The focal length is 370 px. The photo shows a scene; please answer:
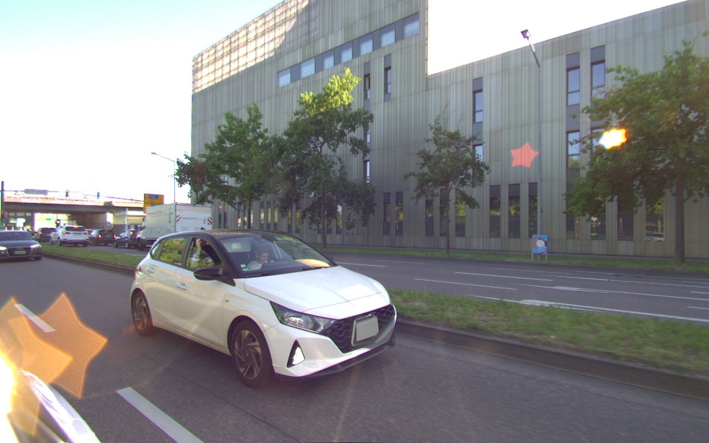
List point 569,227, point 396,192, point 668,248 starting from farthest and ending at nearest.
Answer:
point 396,192
point 569,227
point 668,248

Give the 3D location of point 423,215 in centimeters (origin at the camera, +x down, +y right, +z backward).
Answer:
(-35, 603, -2982)

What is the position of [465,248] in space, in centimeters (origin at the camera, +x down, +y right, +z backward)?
(206, 871, -2752)

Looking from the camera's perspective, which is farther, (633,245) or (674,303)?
(633,245)

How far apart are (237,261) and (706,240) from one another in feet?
79.0

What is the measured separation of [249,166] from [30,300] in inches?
1089

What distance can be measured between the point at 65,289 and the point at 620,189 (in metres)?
22.2

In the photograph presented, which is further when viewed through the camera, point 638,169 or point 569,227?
point 569,227

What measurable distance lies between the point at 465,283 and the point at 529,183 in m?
18.0

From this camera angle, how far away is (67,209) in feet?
249

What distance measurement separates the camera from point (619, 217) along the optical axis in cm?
2151

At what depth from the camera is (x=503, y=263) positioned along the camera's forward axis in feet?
58.1

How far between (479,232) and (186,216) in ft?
65.0

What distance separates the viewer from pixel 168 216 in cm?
2193

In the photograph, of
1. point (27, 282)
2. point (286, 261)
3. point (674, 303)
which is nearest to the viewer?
point (286, 261)

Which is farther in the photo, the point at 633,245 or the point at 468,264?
the point at 633,245

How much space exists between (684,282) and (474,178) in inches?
482

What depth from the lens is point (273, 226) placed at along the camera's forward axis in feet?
140

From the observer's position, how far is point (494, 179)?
26.2 metres

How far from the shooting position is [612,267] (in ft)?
49.3

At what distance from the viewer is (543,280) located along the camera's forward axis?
10774 millimetres

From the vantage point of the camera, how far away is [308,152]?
25967 mm

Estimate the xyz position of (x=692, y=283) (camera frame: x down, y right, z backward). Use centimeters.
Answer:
(176, 976, -1048)
